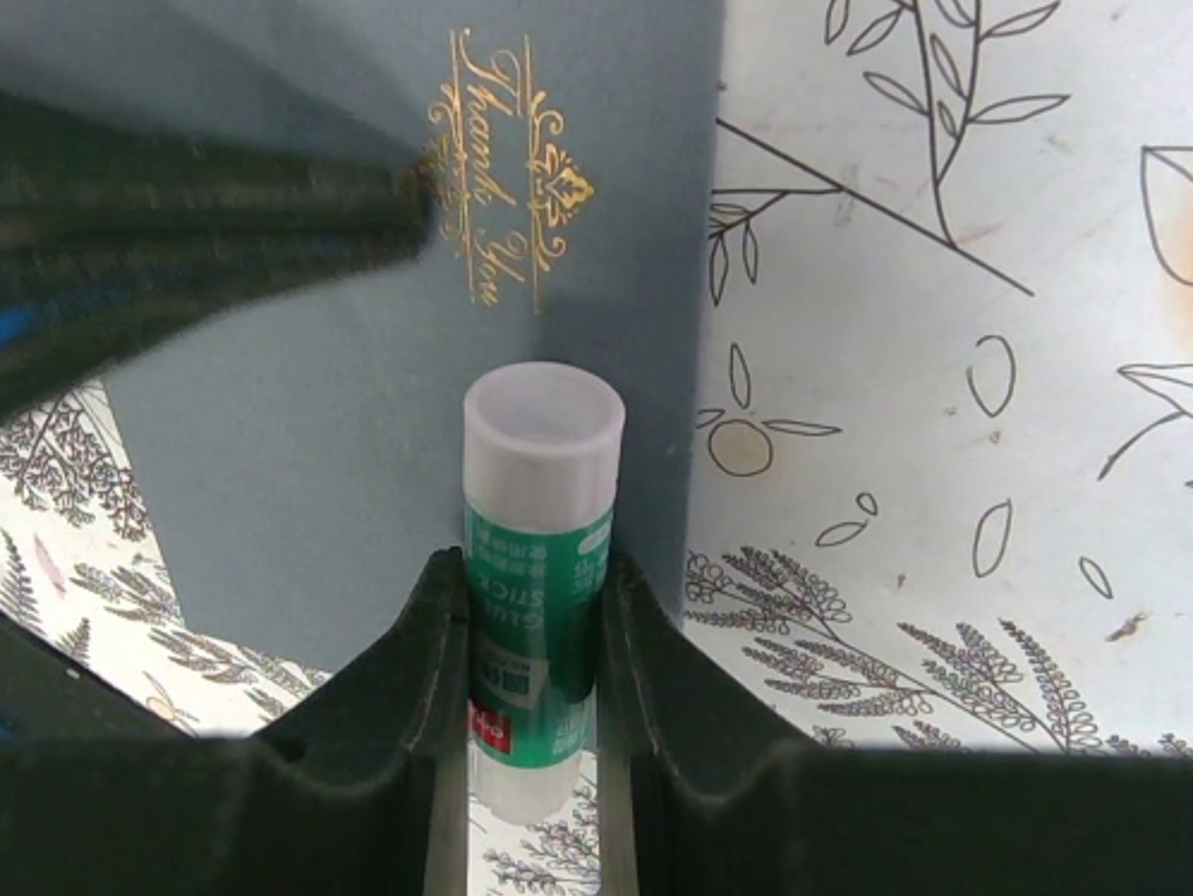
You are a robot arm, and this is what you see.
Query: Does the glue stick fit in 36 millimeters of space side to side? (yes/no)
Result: yes
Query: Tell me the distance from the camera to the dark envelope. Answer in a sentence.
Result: In camera coordinates, the dark envelope has a depth of 107 millimeters.
